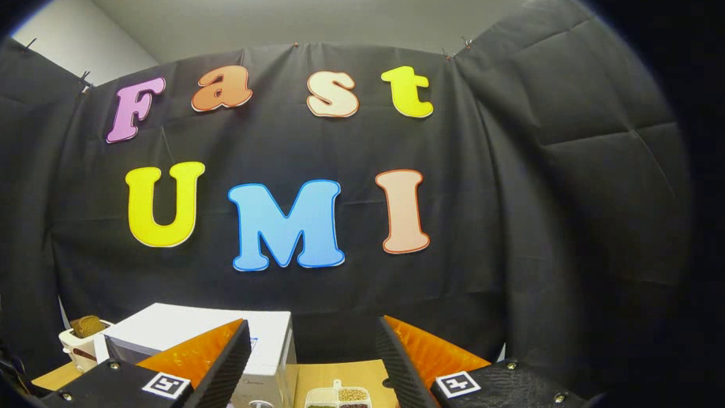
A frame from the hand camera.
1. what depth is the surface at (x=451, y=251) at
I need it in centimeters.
Depth: 82.6 cm.
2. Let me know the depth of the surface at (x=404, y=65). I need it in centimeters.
About 94.4 cm.
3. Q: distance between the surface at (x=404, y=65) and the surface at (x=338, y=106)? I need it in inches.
That's roughly 17.1 in.
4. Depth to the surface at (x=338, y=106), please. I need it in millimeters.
Approximately 824 mm.
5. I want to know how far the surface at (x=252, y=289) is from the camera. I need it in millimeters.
Looks like 665 mm.
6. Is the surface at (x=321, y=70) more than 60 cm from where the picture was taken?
yep
